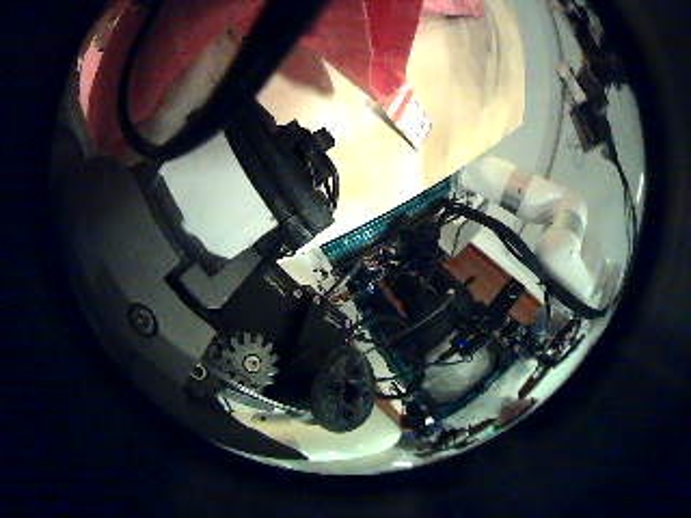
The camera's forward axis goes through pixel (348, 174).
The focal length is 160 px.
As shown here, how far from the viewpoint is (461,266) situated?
1.15 meters

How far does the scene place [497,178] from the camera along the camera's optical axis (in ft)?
0.84

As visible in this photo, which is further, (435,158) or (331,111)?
(435,158)

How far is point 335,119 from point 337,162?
1.66 inches

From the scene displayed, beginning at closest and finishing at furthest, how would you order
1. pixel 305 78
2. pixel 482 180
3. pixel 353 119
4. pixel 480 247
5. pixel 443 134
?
1. pixel 305 78
2. pixel 353 119
3. pixel 443 134
4. pixel 482 180
5. pixel 480 247

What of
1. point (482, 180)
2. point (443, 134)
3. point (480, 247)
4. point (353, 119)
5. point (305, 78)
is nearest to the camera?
point (305, 78)

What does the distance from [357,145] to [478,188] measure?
31.9 centimetres

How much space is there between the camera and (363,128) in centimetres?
15.7

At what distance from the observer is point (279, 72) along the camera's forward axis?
0.11m

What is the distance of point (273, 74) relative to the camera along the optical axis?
107mm

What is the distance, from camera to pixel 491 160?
28.4 centimetres

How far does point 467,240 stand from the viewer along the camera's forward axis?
3.675ft

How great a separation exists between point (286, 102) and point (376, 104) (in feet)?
0.28

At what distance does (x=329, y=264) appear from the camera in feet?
0.93

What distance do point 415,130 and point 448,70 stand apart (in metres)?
0.10

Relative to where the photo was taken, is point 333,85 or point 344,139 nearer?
point 333,85

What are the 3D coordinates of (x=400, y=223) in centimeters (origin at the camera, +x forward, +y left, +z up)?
(32.5, -11.0, -10.1)

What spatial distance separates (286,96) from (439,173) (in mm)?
240

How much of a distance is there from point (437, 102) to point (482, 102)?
0.464 ft

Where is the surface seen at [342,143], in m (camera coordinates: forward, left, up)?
(0.155, 0.006, 0.030)

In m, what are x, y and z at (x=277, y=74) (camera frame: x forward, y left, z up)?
(0.108, 0.055, 0.078)

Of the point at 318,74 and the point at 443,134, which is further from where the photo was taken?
the point at 443,134

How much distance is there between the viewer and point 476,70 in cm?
18.8
